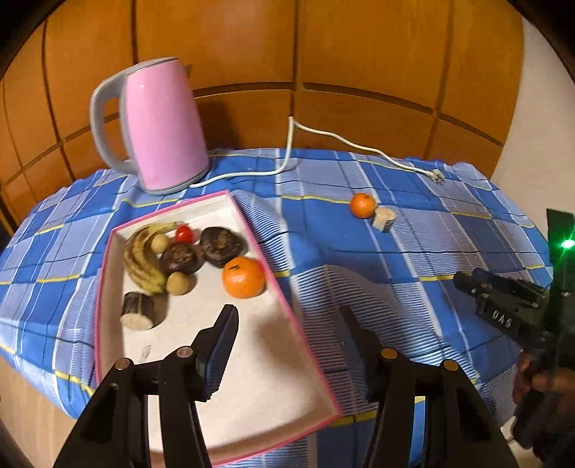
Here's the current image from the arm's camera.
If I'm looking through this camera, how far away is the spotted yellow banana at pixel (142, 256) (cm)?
21.6
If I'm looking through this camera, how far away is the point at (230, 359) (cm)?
16.9
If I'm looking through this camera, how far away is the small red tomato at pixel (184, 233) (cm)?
24.5
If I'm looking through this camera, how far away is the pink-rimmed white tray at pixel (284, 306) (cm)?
17.9
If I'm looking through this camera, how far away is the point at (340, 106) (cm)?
41.8
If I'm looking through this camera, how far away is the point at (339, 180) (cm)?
38.4
